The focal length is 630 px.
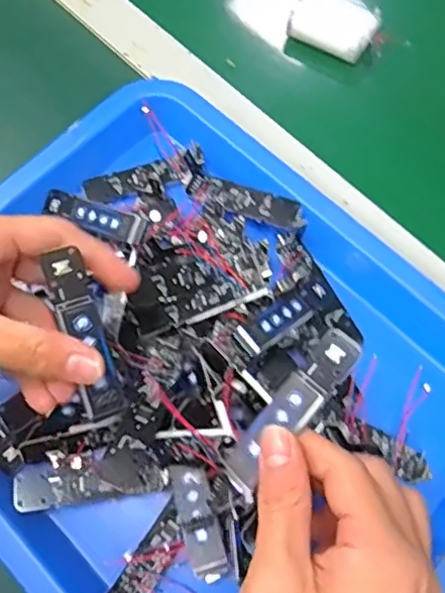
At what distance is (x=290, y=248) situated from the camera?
1.280 ft

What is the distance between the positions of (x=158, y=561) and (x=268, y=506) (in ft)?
0.376

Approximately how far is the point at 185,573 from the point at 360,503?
0.439 ft

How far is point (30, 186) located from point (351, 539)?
10.85 inches

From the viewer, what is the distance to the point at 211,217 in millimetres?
396

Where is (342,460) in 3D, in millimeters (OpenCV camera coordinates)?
(48, 65, 256)

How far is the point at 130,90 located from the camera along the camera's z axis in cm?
40.1

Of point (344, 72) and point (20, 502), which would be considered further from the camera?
point (344, 72)

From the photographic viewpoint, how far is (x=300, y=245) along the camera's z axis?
39.3 centimetres

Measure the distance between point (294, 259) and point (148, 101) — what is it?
142mm

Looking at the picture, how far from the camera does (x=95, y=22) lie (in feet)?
1.521

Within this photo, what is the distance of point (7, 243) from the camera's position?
10.62 inches

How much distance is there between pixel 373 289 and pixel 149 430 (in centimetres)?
16.4

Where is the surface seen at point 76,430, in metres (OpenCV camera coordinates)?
(-0.078, 0.071, 0.338)

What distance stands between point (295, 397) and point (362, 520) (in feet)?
0.194

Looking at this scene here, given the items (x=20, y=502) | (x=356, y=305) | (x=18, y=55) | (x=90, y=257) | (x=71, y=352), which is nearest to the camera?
(x=71, y=352)

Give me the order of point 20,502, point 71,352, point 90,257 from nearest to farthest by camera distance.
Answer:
point 71,352 → point 90,257 → point 20,502

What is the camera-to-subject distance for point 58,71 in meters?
0.446

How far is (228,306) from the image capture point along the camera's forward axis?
0.350 meters

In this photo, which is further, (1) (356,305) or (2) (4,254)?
(1) (356,305)

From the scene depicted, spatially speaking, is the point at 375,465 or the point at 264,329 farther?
the point at 264,329

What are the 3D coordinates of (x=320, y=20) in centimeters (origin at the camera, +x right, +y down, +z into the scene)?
(7.2, -20.3, 45.2)

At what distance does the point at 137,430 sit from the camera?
0.315 meters
